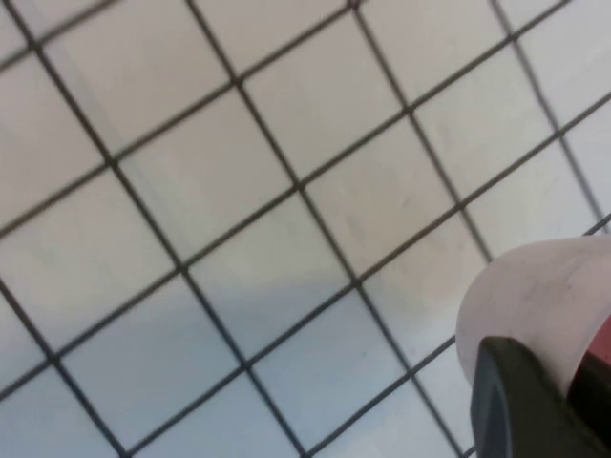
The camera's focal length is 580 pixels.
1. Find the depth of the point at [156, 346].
21.7 centimeters.
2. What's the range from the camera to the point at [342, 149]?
23.1 centimeters.
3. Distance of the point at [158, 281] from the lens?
21.7 centimeters.
